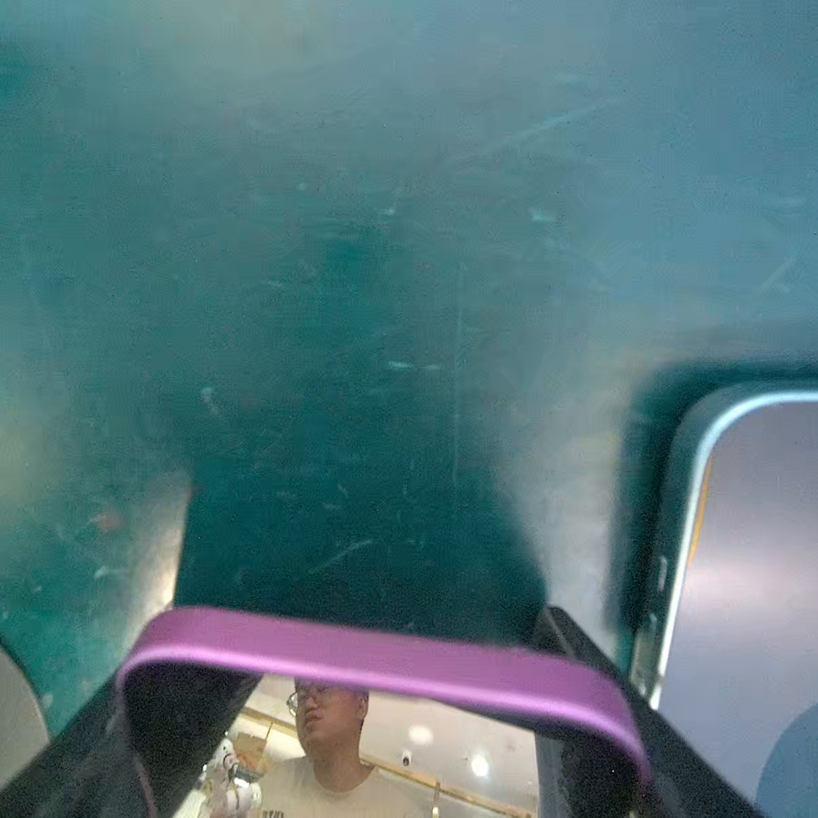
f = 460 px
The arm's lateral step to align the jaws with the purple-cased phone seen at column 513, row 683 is 0.02 m right.
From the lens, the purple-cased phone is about 0.06 m away.
